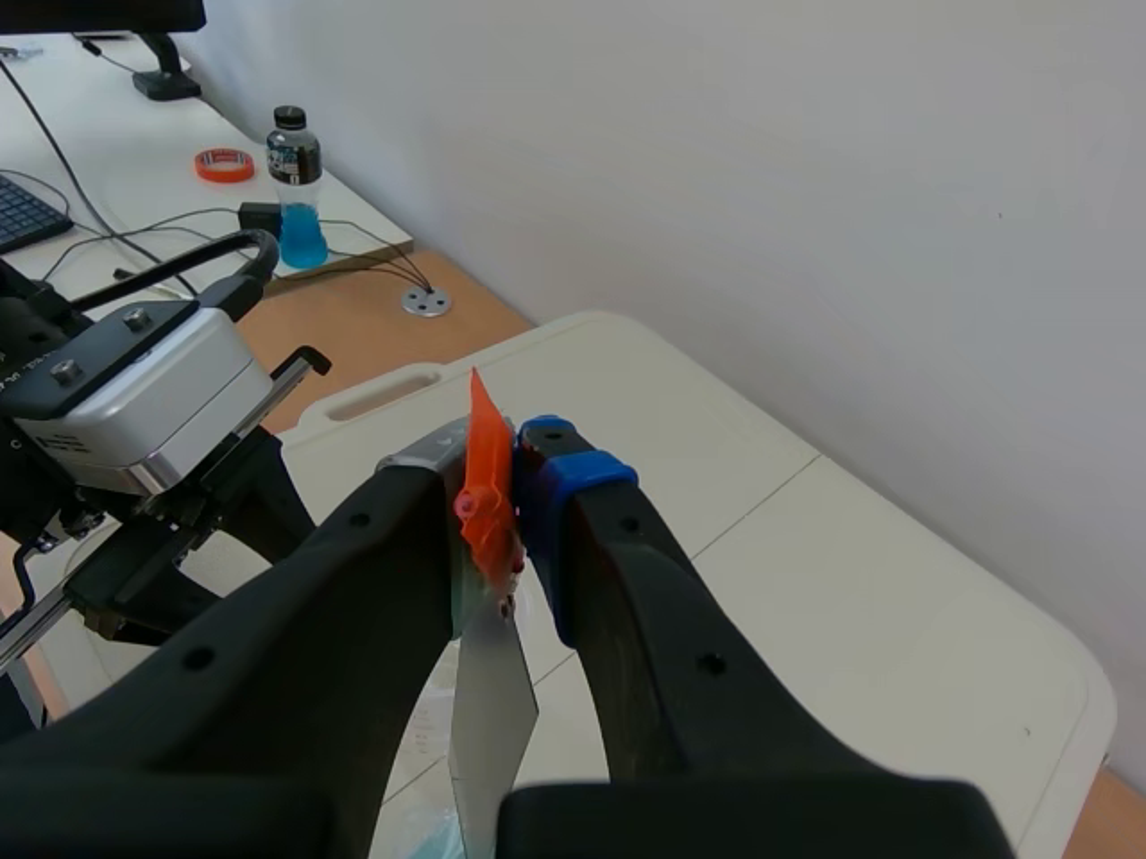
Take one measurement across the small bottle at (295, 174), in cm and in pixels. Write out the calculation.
Real size ≈ 22.6 cm
Edges: (288, 105), (305, 267)
Size in the image = √((305 − 288)² + (267 − 105)²) = 163 px
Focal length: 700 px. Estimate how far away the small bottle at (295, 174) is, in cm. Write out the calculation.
Depth = focal length × real size / size in the image = 700 × 22.6 / 163 = 97.1 cm
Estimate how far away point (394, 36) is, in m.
0.991
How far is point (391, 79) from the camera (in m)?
1.037
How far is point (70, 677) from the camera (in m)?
0.376
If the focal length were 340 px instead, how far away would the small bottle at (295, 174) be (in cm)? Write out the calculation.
Depth = focal length × real size / size in the image = 340 × 22.6 / 163 = 47.1 cm
